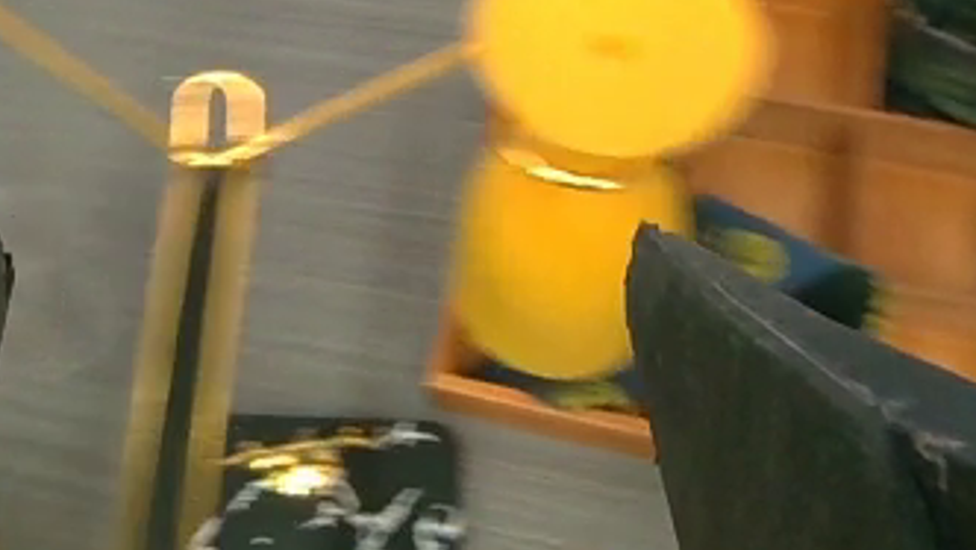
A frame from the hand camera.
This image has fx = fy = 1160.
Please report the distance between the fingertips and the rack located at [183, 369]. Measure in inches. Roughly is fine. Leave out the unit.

6

